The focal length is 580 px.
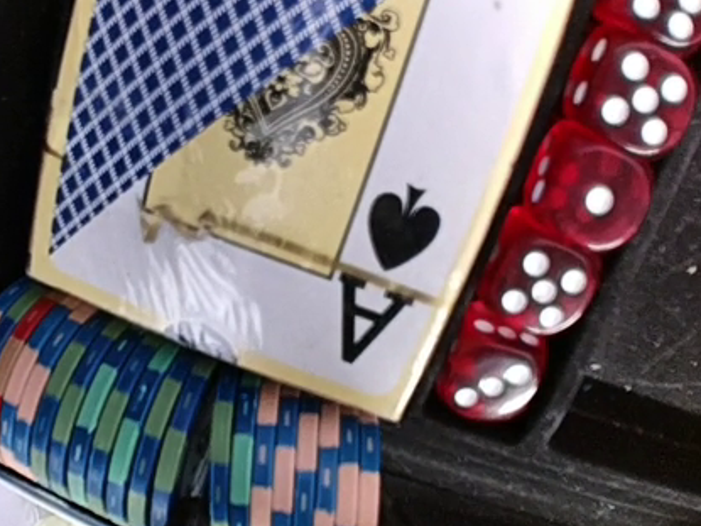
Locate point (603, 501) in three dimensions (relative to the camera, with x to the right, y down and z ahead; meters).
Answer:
(0.061, 0.057, 0.121)

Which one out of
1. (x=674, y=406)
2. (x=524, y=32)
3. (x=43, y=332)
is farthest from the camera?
(x=674, y=406)

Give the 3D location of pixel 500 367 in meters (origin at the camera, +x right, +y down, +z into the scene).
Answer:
(0.025, 0.017, 0.093)

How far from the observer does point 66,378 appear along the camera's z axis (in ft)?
0.28

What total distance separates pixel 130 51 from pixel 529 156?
59 mm

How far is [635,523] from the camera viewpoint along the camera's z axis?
12.3cm

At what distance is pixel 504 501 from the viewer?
12.4 cm

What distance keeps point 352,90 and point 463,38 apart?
0.051 feet

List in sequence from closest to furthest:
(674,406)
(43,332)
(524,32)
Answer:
(524,32) → (43,332) → (674,406)

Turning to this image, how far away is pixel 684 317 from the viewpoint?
10.0cm

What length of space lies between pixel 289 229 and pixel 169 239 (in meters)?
0.02

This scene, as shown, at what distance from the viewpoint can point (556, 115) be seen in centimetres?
8.1

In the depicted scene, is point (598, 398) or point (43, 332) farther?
point (598, 398)

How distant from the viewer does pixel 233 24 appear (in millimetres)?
68

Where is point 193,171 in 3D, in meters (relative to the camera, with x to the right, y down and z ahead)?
(-0.021, -0.012, 0.075)

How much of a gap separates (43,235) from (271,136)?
1.61 inches

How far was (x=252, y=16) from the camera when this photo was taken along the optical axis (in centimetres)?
6.7

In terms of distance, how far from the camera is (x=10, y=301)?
0.09 meters

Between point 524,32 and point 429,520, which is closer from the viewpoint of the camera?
point 524,32

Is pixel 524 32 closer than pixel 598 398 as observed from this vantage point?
Yes

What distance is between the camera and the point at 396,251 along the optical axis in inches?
3.02

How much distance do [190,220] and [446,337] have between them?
0.04 metres

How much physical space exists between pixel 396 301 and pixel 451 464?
6.0 cm
